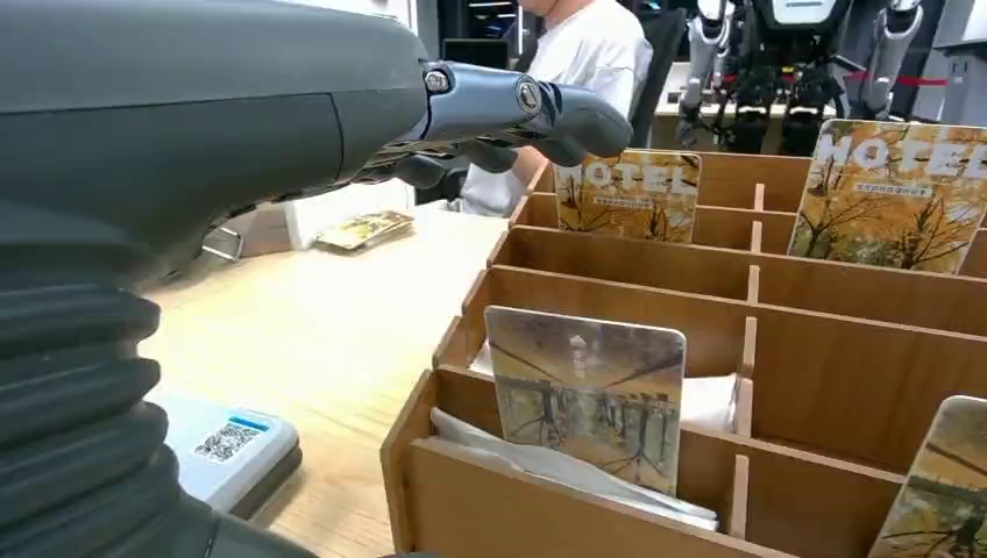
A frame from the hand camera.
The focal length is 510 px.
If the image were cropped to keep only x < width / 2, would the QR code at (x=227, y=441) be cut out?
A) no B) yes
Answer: A) no
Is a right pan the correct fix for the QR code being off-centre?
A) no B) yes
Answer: A) no
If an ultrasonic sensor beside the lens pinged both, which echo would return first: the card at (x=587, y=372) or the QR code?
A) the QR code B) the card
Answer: B) the card
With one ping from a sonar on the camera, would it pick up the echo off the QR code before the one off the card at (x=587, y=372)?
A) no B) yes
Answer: A) no
